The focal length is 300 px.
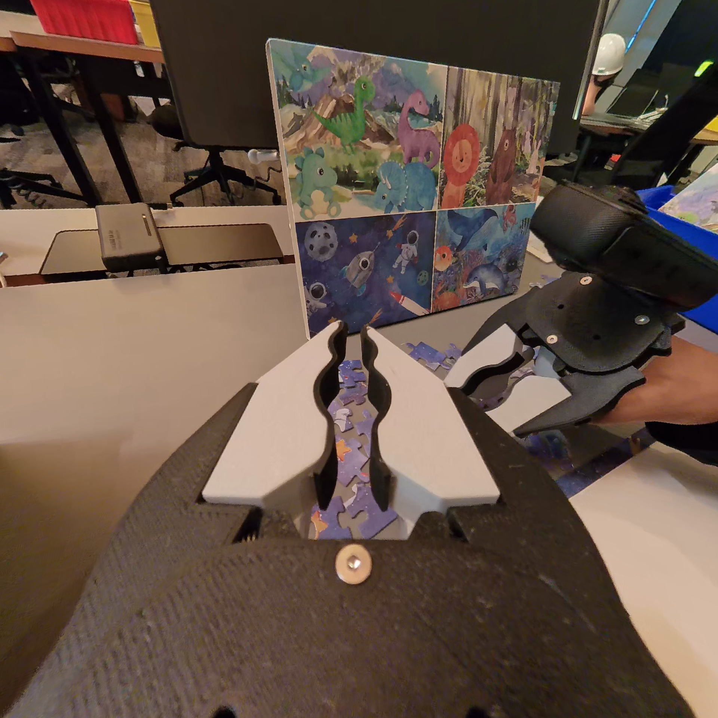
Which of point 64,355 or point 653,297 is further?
point 64,355

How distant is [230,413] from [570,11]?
1.690ft

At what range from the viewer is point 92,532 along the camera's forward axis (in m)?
0.176

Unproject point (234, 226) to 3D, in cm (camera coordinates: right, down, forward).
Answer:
(-18.3, -19.5, 44.4)

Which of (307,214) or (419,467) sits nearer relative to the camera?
(419,467)

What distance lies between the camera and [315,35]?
0.228 metres

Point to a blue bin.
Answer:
[692,235]

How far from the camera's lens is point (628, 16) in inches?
182.57

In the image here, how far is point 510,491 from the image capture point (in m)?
0.066

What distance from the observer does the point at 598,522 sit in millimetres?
219

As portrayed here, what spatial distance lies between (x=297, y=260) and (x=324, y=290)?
0.036 meters

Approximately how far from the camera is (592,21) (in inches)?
13.22

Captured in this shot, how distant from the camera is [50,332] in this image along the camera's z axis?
0.882 ft

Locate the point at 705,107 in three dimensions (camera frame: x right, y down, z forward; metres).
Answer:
(1.708, -1.238, 1.483)

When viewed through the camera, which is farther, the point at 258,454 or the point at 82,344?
the point at 82,344

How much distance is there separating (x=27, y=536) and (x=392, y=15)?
442mm

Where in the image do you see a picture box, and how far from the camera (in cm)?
(411, 186), 28.3 cm

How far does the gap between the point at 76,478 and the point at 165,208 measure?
404 mm

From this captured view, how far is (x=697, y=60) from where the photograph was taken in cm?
355.7
